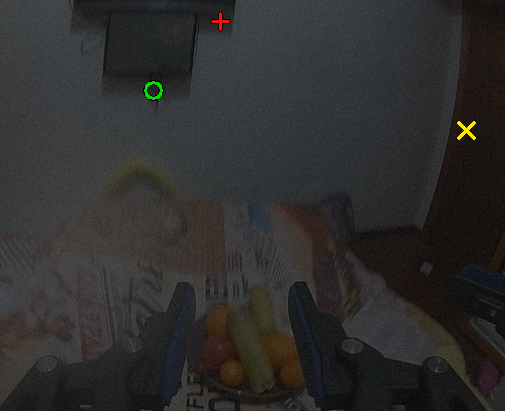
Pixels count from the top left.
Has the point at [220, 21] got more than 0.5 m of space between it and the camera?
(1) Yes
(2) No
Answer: (1) Yes
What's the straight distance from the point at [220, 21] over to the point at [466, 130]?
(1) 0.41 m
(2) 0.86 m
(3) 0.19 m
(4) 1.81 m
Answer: (4) 1.81 m
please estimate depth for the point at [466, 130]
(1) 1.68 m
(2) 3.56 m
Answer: (1) 1.68 m
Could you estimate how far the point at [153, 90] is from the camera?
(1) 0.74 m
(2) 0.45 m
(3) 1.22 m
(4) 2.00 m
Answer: (3) 1.22 m
